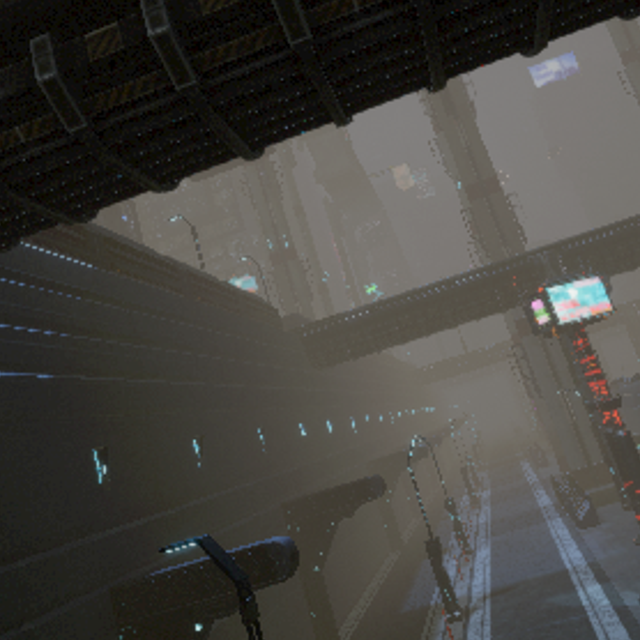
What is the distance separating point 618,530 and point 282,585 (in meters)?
14.8

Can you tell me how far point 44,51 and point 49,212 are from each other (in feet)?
8.21

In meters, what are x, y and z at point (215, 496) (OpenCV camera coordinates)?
(-2.93, 4.71, 21.33)

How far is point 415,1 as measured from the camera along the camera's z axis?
23.9 feet

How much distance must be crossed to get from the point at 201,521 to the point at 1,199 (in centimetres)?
1274

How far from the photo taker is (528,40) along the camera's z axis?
8.90 meters

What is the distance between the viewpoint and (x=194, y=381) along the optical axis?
22528 millimetres

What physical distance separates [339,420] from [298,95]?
34.4 metres

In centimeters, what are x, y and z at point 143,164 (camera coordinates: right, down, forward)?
(-223, -200, 908)

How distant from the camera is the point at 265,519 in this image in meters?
24.7

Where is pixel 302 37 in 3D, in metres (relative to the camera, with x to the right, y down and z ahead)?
(-0.19, -3.00, 7.44)

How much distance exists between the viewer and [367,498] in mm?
26001

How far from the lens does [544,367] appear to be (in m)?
44.7

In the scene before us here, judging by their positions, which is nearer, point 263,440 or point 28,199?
point 28,199

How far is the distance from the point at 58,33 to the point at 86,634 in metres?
10.6

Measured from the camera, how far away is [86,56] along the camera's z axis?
762 cm

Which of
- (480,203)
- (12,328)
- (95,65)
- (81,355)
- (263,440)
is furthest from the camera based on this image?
(480,203)

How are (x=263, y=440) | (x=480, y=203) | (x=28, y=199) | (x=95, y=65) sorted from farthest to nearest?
(x=480, y=203), (x=263, y=440), (x=28, y=199), (x=95, y=65)

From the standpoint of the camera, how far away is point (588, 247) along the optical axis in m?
34.8

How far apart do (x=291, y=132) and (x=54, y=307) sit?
8384mm

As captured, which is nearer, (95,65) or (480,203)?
(95,65)

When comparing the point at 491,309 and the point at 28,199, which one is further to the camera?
the point at 491,309

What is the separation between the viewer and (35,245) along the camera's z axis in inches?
650
